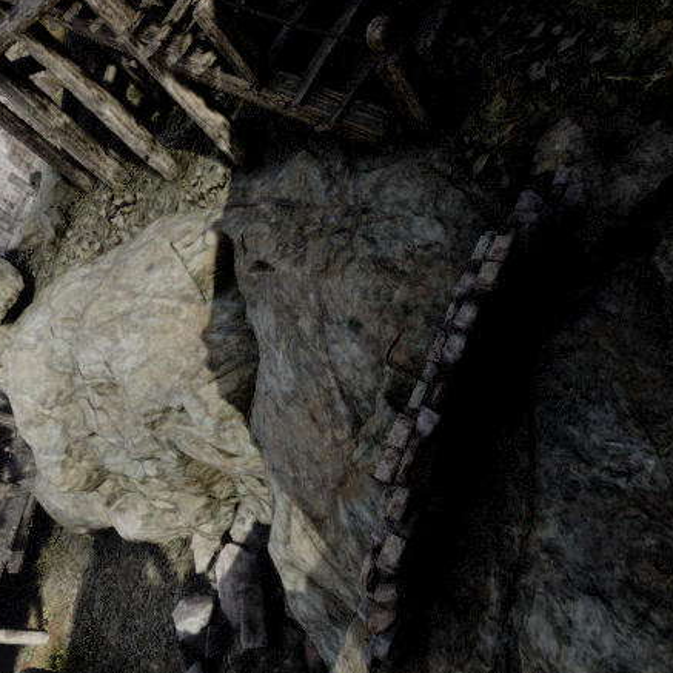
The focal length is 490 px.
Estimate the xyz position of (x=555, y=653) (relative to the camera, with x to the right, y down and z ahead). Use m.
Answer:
(1.23, 1.79, 2.61)

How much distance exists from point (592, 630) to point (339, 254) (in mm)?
4102

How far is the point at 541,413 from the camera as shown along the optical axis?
3351mm

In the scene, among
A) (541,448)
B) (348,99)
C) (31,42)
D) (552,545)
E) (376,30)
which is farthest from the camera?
(31,42)

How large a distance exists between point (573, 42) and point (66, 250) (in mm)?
10895

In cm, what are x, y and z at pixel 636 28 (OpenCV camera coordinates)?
(261, -265, 447)

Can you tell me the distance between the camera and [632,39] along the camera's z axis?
4.46m

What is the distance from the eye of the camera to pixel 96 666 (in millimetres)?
13022

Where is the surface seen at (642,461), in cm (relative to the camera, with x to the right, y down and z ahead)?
(182, 75, 285)

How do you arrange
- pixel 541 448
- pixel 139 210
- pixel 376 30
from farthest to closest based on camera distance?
pixel 139 210 > pixel 376 30 > pixel 541 448

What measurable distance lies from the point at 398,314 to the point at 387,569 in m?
2.39

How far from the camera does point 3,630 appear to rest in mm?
14225

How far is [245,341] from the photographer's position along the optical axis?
7.82m

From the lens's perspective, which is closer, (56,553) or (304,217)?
(304,217)

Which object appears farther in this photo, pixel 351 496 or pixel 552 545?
pixel 351 496

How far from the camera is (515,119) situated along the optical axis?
4.98 meters

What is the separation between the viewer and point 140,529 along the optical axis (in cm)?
1198

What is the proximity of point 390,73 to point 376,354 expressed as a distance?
2.79 metres

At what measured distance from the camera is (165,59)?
21.6 ft

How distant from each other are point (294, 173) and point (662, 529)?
19.5 ft

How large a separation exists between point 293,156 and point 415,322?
13.3 ft

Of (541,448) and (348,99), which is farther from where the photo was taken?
(348,99)

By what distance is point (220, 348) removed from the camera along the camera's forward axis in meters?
7.99
